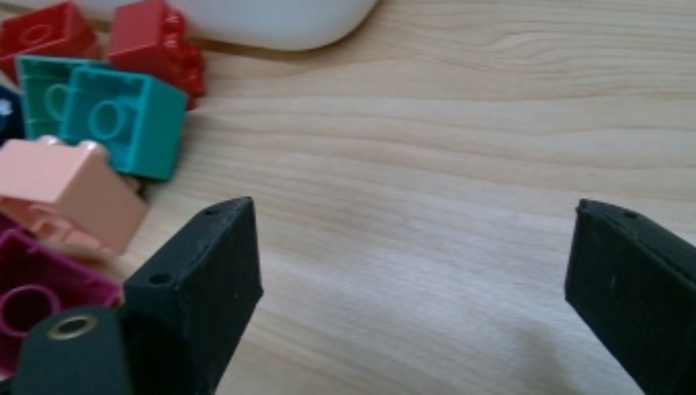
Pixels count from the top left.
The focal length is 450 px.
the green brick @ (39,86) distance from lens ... 176 millimetres
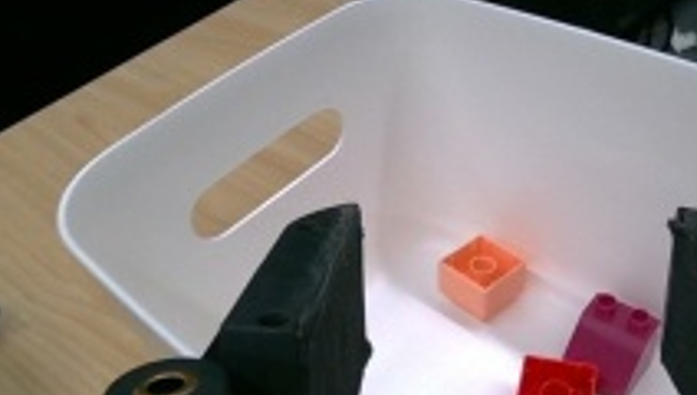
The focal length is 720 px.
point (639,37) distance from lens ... 1699 millimetres
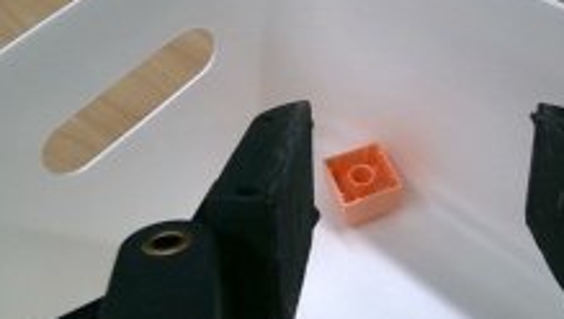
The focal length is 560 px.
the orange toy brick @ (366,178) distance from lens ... 287 millimetres
